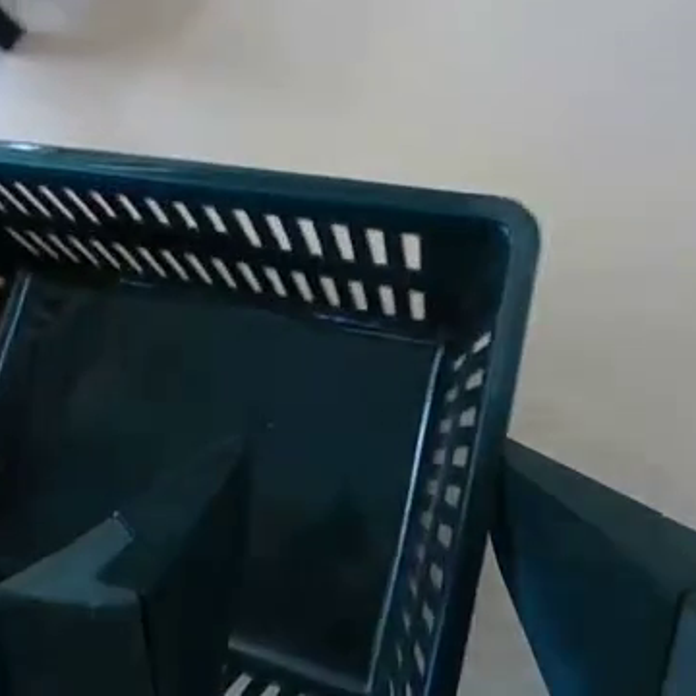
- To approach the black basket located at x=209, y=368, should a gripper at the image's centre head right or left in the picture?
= left
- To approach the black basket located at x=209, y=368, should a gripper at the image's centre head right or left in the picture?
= left
